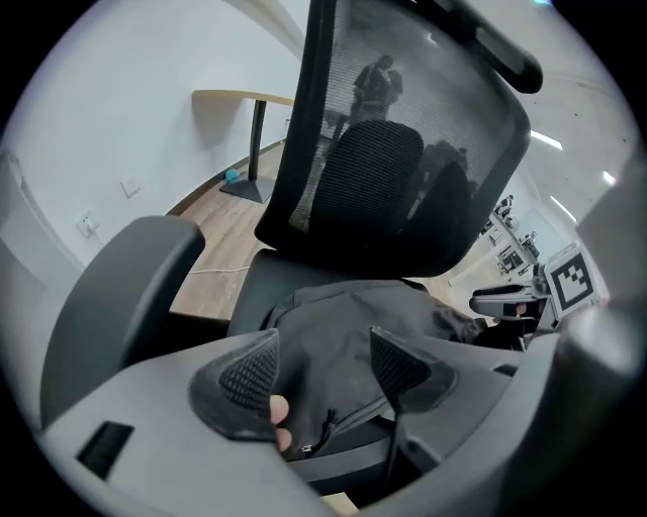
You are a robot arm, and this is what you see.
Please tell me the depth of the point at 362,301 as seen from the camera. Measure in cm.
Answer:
26.7 cm
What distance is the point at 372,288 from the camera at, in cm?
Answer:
29.7 cm
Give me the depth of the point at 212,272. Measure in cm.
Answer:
66.4 cm
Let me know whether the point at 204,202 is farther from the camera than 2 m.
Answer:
no
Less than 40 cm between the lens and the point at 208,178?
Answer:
no
